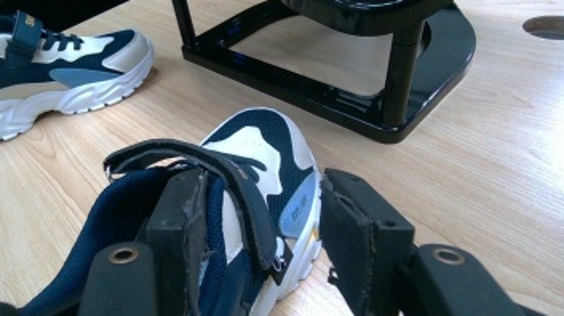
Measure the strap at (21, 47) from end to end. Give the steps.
Real size ≈ 5.0 cm
Edge pixels: (16, 68), (31, 16)
Size in pixels = √((31 − 16)² + (68 − 16)²) = 54 px
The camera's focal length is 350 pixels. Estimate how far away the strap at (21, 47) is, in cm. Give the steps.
Distance = focal length × real size ÷ size in pixels = 350 × 5.0 ÷ 54 = 32.4 cm
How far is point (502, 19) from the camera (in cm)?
34.9
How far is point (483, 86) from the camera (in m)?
0.286
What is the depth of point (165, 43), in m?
0.444
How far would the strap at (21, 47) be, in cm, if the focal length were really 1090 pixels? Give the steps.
Distance = focal length × real size ÷ size in pixels = 1090 × 5.0 ÷ 54 = 100.9 cm
